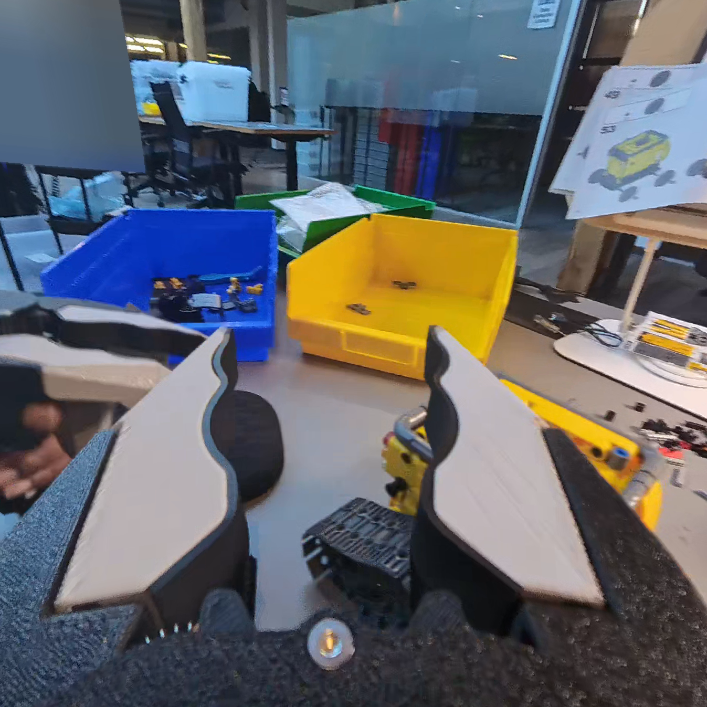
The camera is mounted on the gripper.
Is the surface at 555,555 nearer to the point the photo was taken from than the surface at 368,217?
yes

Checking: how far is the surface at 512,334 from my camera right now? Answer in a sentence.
By my estimate, the surface at 512,334 is 554 mm from the camera.

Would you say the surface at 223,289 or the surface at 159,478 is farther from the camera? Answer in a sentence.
As for the surface at 223,289 and the surface at 159,478, the farther away is the surface at 223,289.

